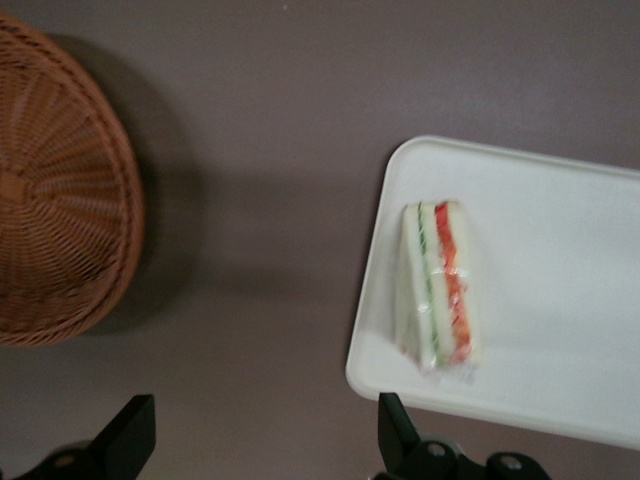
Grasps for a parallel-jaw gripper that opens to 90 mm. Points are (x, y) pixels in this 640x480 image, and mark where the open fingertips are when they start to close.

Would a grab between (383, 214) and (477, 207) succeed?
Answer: No

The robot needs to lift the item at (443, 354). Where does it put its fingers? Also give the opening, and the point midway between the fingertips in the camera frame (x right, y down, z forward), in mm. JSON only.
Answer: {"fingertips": [[391, 322], [498, 319]], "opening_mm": 84, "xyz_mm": [97, 60, 308]}

